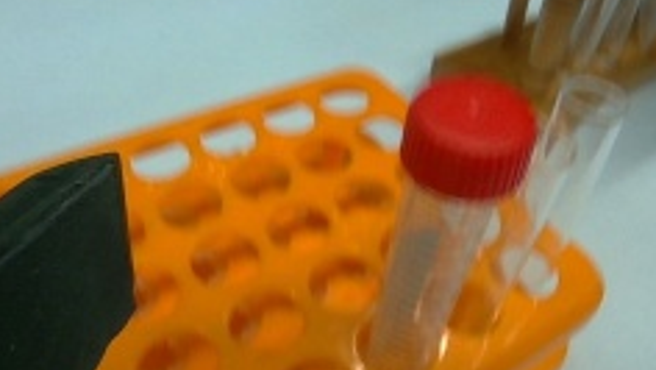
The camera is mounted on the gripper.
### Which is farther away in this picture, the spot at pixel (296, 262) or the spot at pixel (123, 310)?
The spot at pixel (296, 262)

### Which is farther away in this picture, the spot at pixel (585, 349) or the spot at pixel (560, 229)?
The spot at pixel (585, 349)

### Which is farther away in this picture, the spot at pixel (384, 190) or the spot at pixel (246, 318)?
The spot at pixel (384, 190)

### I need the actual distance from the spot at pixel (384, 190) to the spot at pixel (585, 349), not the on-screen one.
Roughly 90 mm

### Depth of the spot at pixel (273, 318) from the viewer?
Roughly 154 mm

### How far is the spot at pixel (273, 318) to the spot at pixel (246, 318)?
Roughly 7 mm

